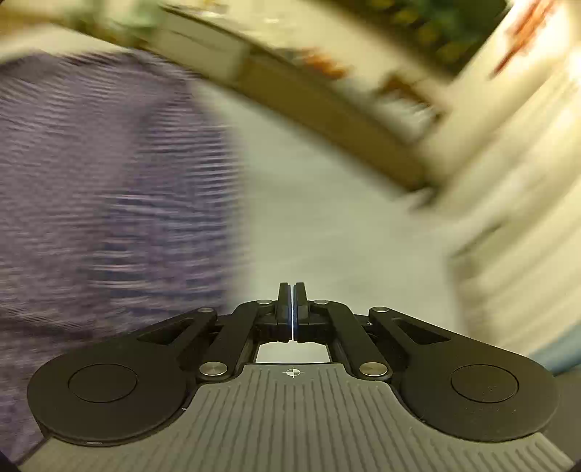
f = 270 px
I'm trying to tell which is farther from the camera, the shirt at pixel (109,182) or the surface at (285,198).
surface at (285,198)
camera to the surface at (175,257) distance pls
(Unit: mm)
245
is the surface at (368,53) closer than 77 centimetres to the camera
no
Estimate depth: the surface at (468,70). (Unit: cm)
109.7
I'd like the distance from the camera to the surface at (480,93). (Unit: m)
1.159
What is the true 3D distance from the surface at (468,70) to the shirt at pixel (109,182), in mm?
1706
